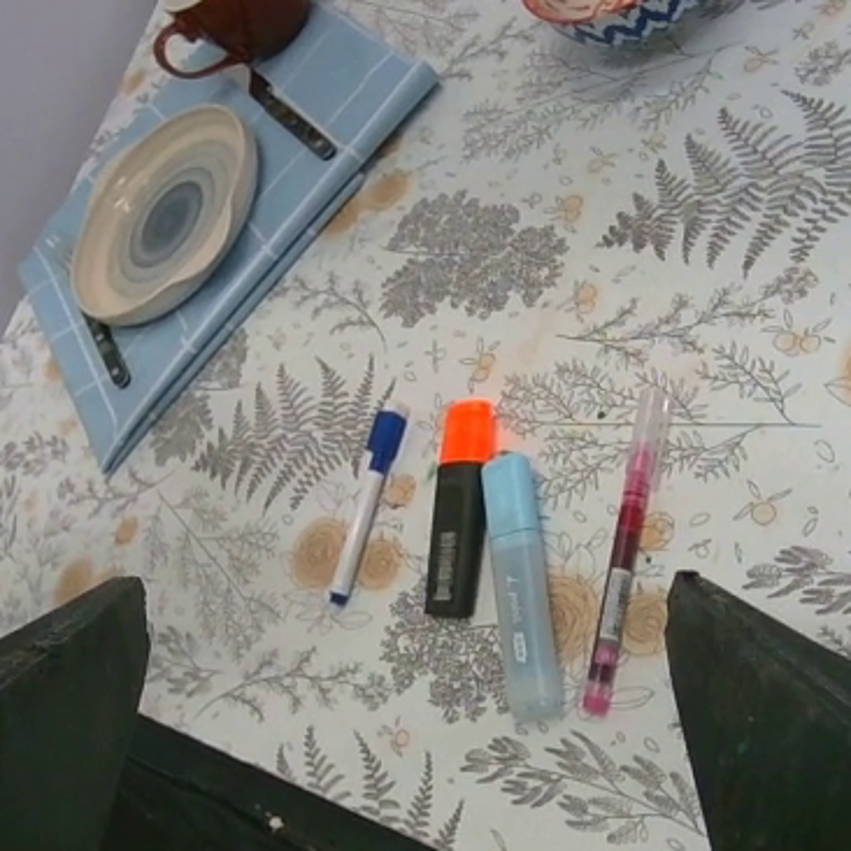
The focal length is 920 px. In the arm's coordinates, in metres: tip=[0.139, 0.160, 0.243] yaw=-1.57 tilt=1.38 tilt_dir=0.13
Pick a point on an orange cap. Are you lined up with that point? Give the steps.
Orange cap: pixel (468, 440)
Going straight down, the gripper lands at: (788, 785)
Offset right in the picture ≈ -0.117 m
Offset up in the picture ≈ 0.167 m
Picture right, in the arm's axes = (cos(yaw), sin(yaw)) = (cos(-1.57), sin(-1.57)) = (0.001, -1.000)
Picture up, in the arm's axes = (-sin(yaw), cos(yaw)) = (1.000, 0.001)
Move = offset right · picture right + offset up · picture up = -0.117 · (0.001, -1.000) + 0.167 · (1.000, 0.001) = (0.167, 0.117) m
Goal = tip + move = (0.139, 0.160) + (0.167, 0.117) = (0.306, 0.277) m
Length of the move = √(0.167² + 0.117²) = 0.204 m
Lined up (within 0.02 m)? 0.204 ≥ 0.02, so no
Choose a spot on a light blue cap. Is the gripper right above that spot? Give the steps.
Light blue cap: pixel (510, 487)
Going straight down, the gripper lands at: (788, 785)
Offset right in the picture ≈ -0.094 m
Offset up in the picture ≈ 0.134 m
Picture right, in the arm's axes = (cos(yaw), sin(yaw)) = (cos(-1.57), sin(-1.57)) = (0.001, -1.000)
Picture up, in the arm's axes = (-sin(yaw), cos(yaw)) = (1.000, 0.001)
Move = offset right · picture right + offset up · picture up = -0.094 · (0.001, -1.000) + 0.134 · (1.000, 0.001) = (0.134, 0.094) m
Goal = tip + move = (0.139, 0.160) + (0.134, 0.094) = (0.273, 0.254) m
Length of the move = √(0.134² + 0.094²) = 0.164 m
Lined up (within 0.02 m)? 0.164 ≥ 0.02, so no
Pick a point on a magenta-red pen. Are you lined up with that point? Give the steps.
Magenta-red pen: pixel (654, 410)
Going straight down, the gripper lands at: (788, 785)
Offset right in the picture ≈ -0.027 m
Offset up in the picture ≈ 0.158 m
Picture right, in the arm's axes = (cos(yaw), sin(yaw)) = (cos(-1.57), sin(-1.57)) = (0.001, -1.000)
Picture up, in the arm's axes = (-sin(yaw), cos(yaw)) = (1.000, 0.001)
Move = offset right · picture right + offset up · picture up = -0.027 · (0.001, -1.000) + 0.158 · (1.000, 0.001) = (0.158, 0.027) m
Goal = tip + move = (0.139, 0.160) + (0.158, 0.027) = (0.297, 0.187) m
Length of the move = √(0.158² + 0.027²) = 0.160 m
Lined up (within 0.02 m)? 0.160 ≥ 0.02, so no
